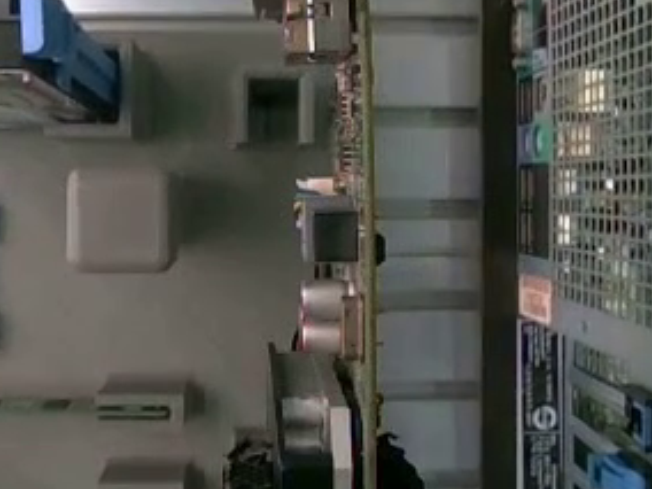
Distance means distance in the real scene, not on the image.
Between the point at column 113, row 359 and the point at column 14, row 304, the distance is 4.8 cm.
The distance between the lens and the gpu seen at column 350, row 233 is 14.9 cm.
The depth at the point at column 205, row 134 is 38.3 cm.
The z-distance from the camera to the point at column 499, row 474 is 39.1 cm.
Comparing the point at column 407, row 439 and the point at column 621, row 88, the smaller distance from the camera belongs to the point at column 621, row 88.
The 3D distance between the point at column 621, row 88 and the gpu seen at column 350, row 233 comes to 16.3 cm.
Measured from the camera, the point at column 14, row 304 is 37.9 cm away.
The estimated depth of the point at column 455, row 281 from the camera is 40.0 cm.
